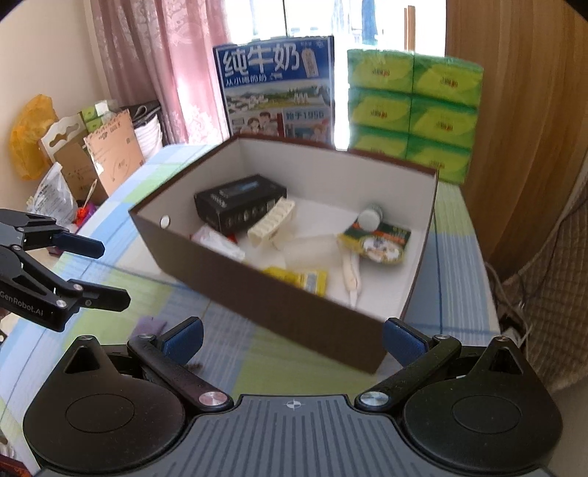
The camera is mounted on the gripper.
right or left: where does the colourful packet seen at (378, 243) have to go to get to the blue milk carton box seen at (275, 84)?

left

right or left: where does the colourful packet seen at (378, 243) have to go to get to the cream pill organizer seen at (271, 222)?

left

Someone wants to drag the brown open box seen at (257, 293) to the small white-capped bottle seen at (369, 215). Do they drag it right or left in the picture?

right

Given that the black carton seen at (238, 201) won't move, must the small white-capped bottle seen at (369, 215) go left or right to reach it?

left

Is the brown open box seen at (257, 293) a place that the small white-capped bottle seen at (369, 215) reaches by moving closer to the camera or farther from the camera?

closer

When the blue milk carton box seen at (275, 84) is moved to the small white-capped bottle seen at (369, 215), is the motion up or down in the image?

down

Direction in the image for moving the black carton seen at (238, 201) to the blue milk carton box seen at (275, 84)? Answer up or down.

up

